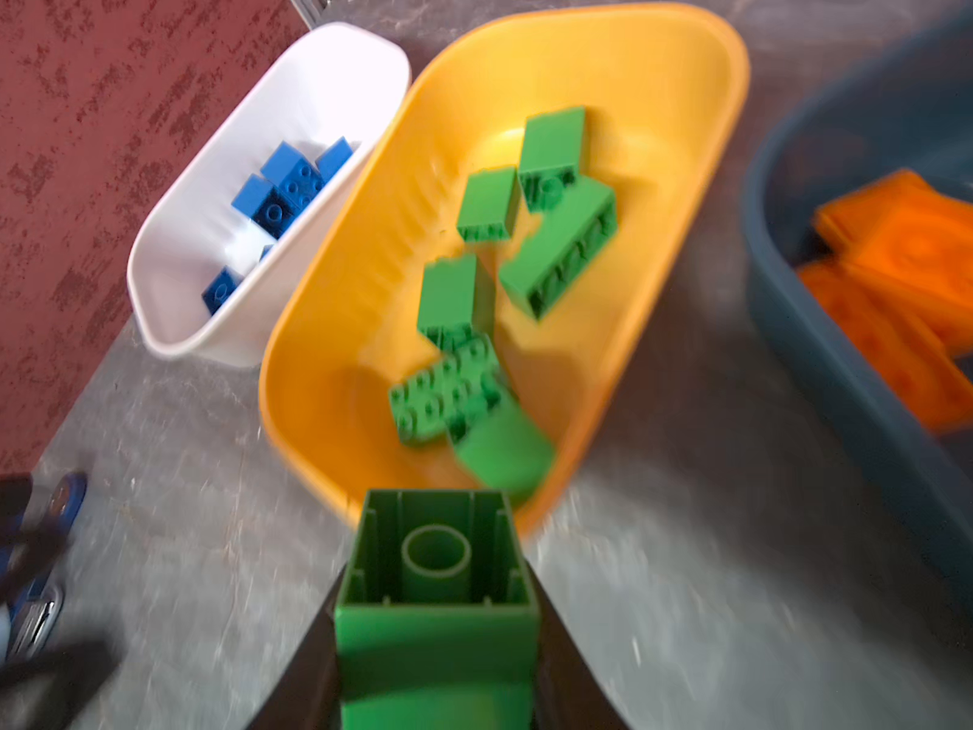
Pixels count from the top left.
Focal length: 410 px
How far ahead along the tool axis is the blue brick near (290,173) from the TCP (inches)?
11.6 inches
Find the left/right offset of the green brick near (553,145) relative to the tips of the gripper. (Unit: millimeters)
right 70 millimeters
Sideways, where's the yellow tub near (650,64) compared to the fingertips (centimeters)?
right 10.8 centimeters
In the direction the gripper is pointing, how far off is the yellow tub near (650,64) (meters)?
0.167 meters
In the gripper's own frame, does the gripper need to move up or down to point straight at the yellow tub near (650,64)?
up
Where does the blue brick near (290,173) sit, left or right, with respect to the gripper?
left
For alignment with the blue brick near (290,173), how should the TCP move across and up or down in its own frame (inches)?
left 4.2 inches / up 2.4 inches
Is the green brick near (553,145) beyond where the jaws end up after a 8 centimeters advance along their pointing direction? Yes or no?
yes
